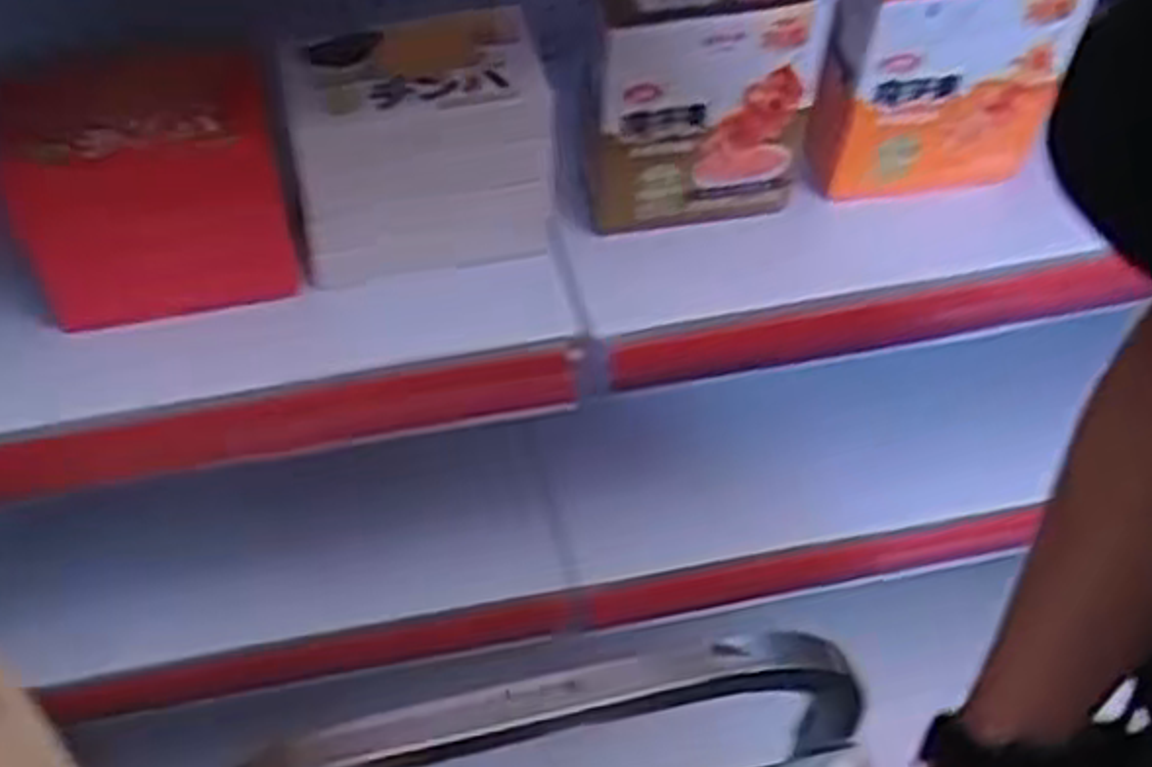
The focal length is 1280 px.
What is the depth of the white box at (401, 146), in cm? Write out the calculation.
Edges: (291, 168), (555, 125)
Physical span: about 15.7 cm
Span in pixels = sqrt((555 - 291)^2 + (168 - 125)^2) = 267 px
Depth = focal length * physical span / span in pixels = 1280 * 15.7 / 267 = 75.3 cm
